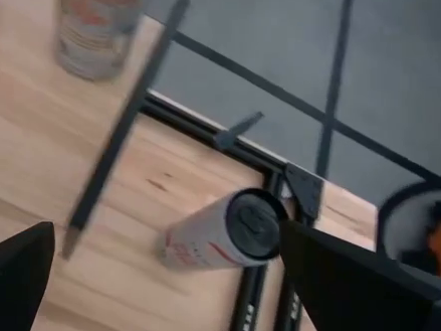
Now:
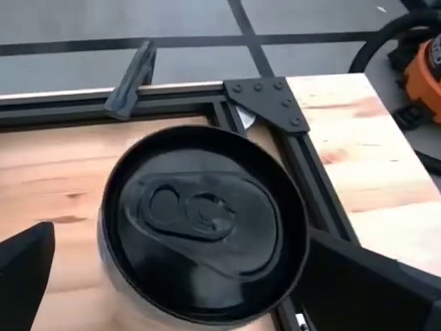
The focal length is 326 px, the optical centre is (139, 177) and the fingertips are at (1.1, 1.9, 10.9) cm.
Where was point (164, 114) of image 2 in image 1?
[242, 159]
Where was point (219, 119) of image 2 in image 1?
[271, 183]
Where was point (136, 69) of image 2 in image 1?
[243, 126]
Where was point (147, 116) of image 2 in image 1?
[232, 155]
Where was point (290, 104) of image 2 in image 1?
[317, 198]
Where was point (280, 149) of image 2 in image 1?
[295, 218]
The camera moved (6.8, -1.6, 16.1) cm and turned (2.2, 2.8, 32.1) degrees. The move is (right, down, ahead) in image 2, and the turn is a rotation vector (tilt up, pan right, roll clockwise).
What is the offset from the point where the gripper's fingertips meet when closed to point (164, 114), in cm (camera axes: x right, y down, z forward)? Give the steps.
In image 1: (242, 159)
Lens distortion: small
With the camera's turn undone = (242, 159) rotated by (-2.2, -2.8, -32.1) degrees = (204, 124)
Parallax in x = 204 − 164 = 40 px
Pixels from centre = 204 − 139 = 65 px
Depth = (focal length × move right − pixels from centre × move ahead) / parallax = (326 × 6.8 − 65 × 16.1) / 40 = (2216.8 − 1046.5) / 40 = 1170.3 / 40 = 29.3 cm
Right of the camera = (x − centre x) × depth / focal length = (164 − 139) × 29.3 / 326 = 2.2 cm
Down from the camera = (y − centre y) × depth / focal length = (114 − 177) × 29.3 / 326 = -5.7 cm
Offset = (right, down, depth) − fingertips = (2.2, -5.7, 29.3) − (1.1, 1.9, 10.9) = (1.1, -7.6, 18.4) cm
Would closing now pinch that exact spot? no
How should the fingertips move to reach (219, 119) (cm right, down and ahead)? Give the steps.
In image 1: (271, 183)
Lens distortion: small
With the camera's turn undone = (271, 183) rotated by (-2.2, -2.8, -32.1) degrees = (240, 129)
Parallax in x = 240 − 219 = 21 px
Pixels from centre = 240 − 139 = 101 px
Depth = (focal length × move right − pixels from centre × move ahead) / parallax = (326 × 6.8 − 101 × 16.1) / 21 = (2216.8 − 1626.1) / 21 = 590.7 / 21 = 28.1 cm
Right of the camera = (x − centre x) × depth / focal length = (219 − 139) × 28.1 / 326 = 6.9 cm
Down from the camera = (y − centre y) × depth / focal length = (119 − 177) × 28.1 / 326 = -5.0 cm
Offset = (right, down, depth) − fingertips = (6.9, -5.0, 28.1) − (1.1, 1.9, 10.9) = (5.8, -6.9, 17.2) cm
Would closing now pinch that exact spot? no
